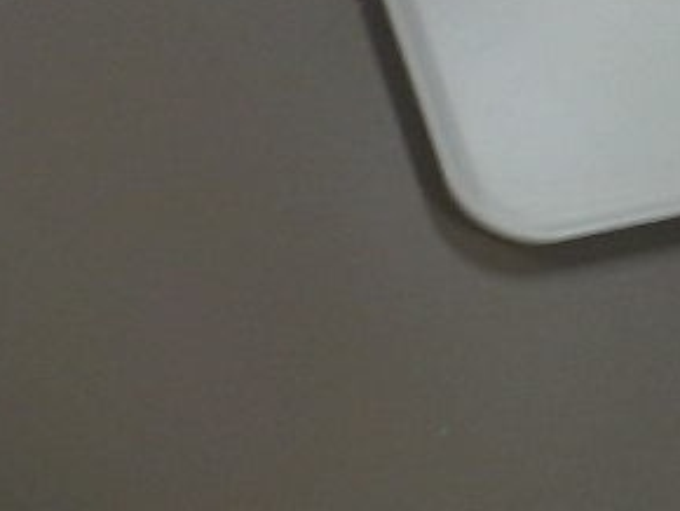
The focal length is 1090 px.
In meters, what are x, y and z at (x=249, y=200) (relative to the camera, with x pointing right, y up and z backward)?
(-0.034, 0.021, -0.415)

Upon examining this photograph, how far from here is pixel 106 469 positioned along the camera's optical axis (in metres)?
0.37

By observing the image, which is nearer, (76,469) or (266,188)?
(76,469)

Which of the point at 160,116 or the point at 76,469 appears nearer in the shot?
the point at 76,469

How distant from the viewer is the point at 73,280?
39.3 centimetres

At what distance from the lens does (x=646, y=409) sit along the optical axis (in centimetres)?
40.8

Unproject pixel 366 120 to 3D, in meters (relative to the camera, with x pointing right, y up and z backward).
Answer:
(0.010, 0.052, -0.435)

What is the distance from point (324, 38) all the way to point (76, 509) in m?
0.21

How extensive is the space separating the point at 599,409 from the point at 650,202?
0.281 ft

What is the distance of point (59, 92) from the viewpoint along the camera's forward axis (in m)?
0.42

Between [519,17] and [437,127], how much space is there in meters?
0.07

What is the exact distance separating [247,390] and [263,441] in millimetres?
20

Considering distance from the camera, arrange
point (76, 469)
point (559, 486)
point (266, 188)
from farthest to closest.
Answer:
point (266, 188) > point (559, 486) > point (76, 469)

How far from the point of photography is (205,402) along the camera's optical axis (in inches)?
15.11

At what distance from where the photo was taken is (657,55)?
1.522 ft

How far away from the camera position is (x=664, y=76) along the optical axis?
46.0 centimetres

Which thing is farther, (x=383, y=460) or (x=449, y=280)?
(x=449, y=280)

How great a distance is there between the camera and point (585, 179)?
43.8 centimetres

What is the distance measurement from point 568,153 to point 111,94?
178 millimetres

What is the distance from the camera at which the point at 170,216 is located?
408 mm

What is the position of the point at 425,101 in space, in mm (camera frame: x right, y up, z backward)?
(32, 58, -431)

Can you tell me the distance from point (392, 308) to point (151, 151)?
4.30 inches

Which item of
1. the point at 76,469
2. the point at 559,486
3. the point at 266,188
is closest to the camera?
the point at 76,469
